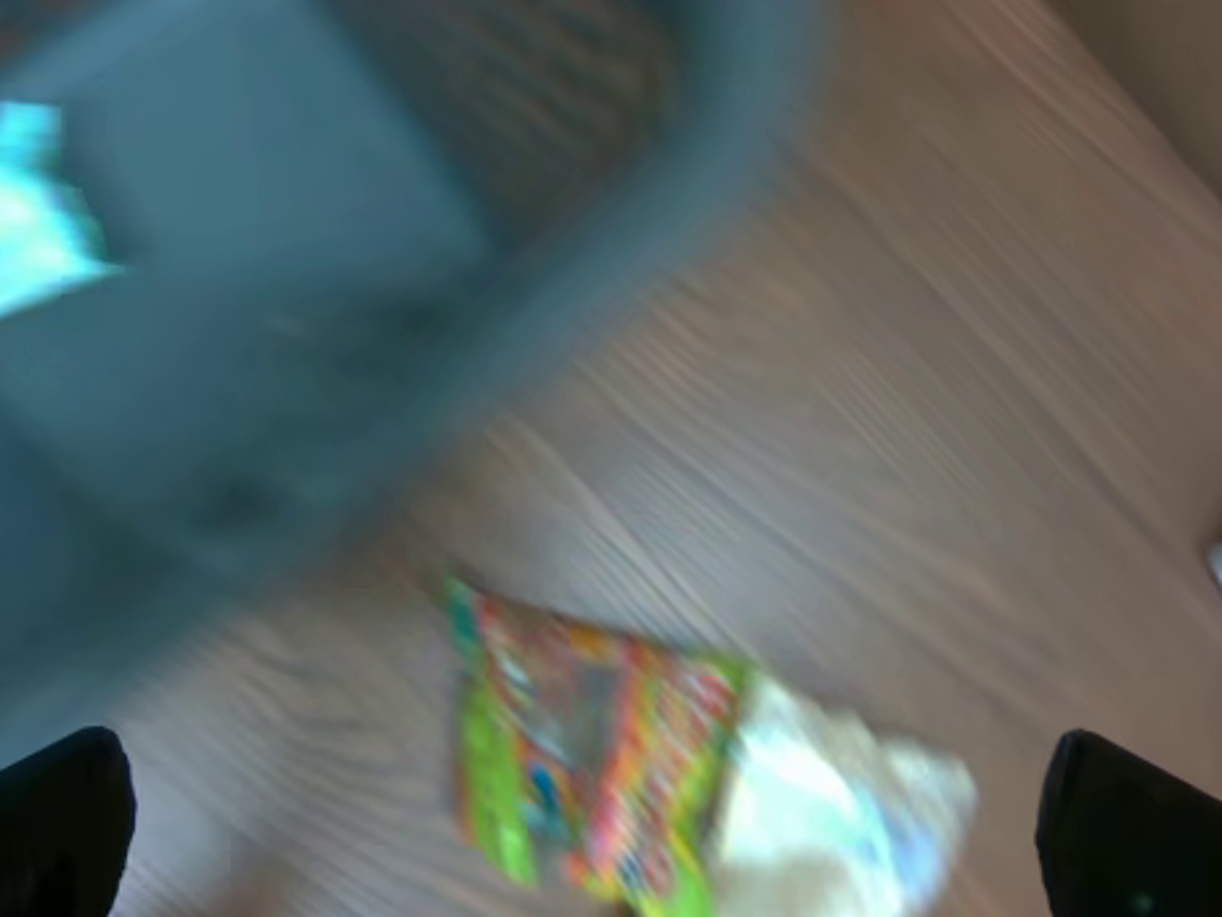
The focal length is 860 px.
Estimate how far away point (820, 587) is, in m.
0.454
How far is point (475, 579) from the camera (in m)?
0.433
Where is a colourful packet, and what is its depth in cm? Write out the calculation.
Pixel: (603, 714)
Endpoints: (549, 872), (617, 635)
Span in the image = √((617 - 549)² + (872 - 635)²) = 247 px
Actual span ≈ 11.2 cm
Distance = focal length × actual span / span in the image = 860 × 11.2 / 247 = 39.0 cm
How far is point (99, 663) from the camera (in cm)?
39.9
